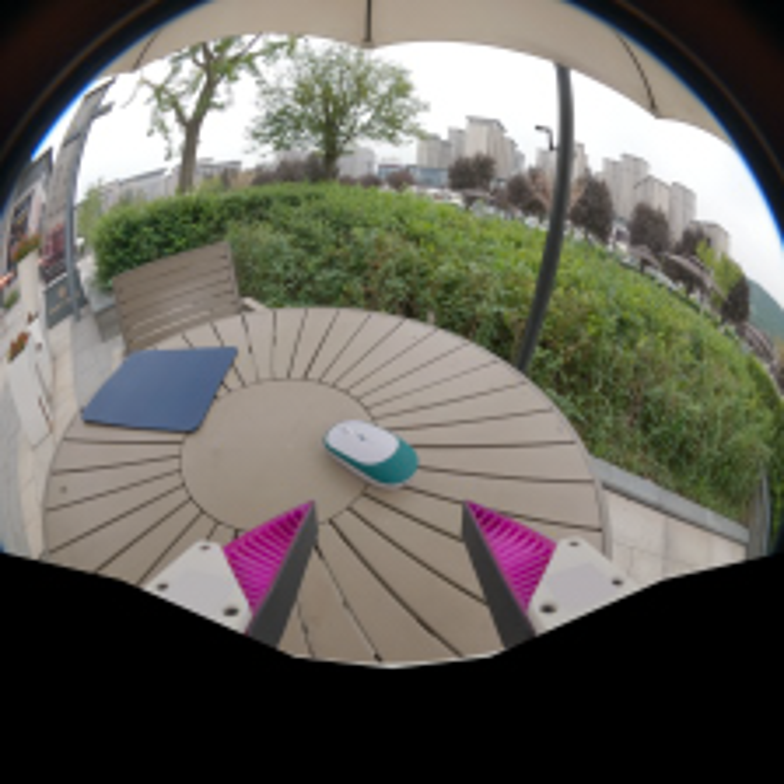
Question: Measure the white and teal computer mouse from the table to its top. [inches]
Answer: 1.3

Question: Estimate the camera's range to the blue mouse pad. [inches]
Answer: 14.0

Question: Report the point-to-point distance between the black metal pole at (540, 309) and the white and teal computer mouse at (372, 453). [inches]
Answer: 29.6

